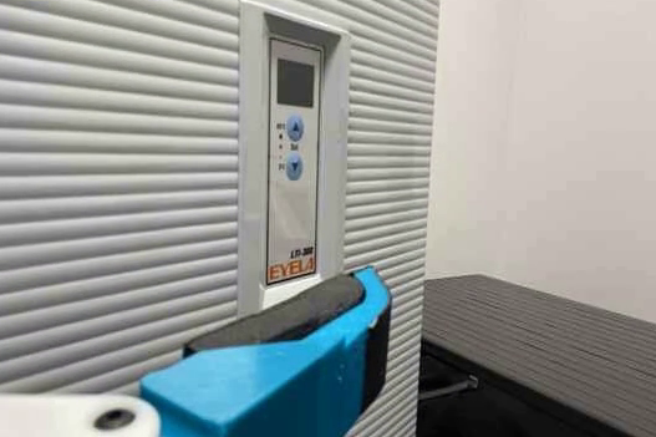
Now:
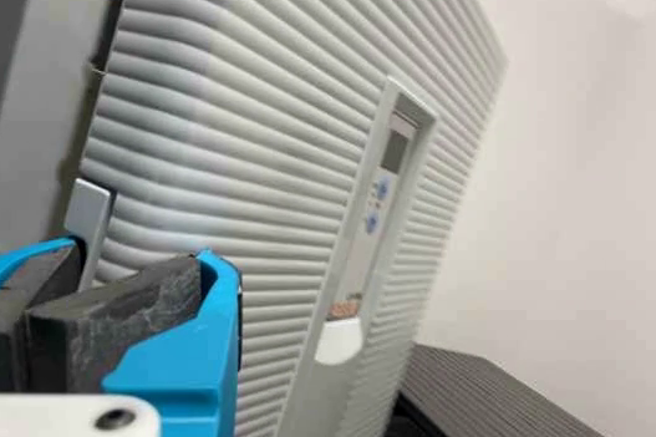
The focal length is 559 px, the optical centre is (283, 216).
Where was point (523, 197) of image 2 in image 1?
[468, 104]
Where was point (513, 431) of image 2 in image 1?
[536, 337]
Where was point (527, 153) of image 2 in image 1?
[460, 59]
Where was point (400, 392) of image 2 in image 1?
[414, 335]
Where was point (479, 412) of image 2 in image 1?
[497, 329]
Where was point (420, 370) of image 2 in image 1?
[426, 306]
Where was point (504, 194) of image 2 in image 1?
[450, 107]
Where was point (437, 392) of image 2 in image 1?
[450, 323]
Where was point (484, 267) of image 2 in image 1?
[451, 184]
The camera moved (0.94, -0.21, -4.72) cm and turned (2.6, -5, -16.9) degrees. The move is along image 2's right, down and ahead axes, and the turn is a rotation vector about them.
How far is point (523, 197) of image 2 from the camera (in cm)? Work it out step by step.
Same point in image 1: (468, 104)
Lens distortion: small
Corrected for the turn = (468, 104) rotated by (-2.6, 5, 16.9) degrees = (544, 194)
Parallax in x = 544 - 523 = 21 px
Pixels from centre = 544 - 283 = 261 px
Depth = (focal length × move right - pixels from centre × move ahead) / parallax = (559 × 0.94 - 261 × (-4.72)) / 21 = (525.46 - (-1231.92)) / 21 = 1757.38 / 21 = 83.7 cm
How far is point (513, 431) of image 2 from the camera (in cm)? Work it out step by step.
Same point in image 1: (536, 337)
Lens distortion: small
Corrected for the turn = (536, 337) rotated by (-2.6, 5, 16.9) degrees = (547, 449)
Parallax in x = 547 - 513 = 34 px
Pixels from centre = 547 - 283 = 264 px
Depth = (focal length × move right - pixels from centre × move ahead) / parallax = (559 × 0.94 - 264 × (-4.72)) / 34 = (525.46 - (-1246.08)) / 34 = 1771.54 / 34 = 52.1 cm
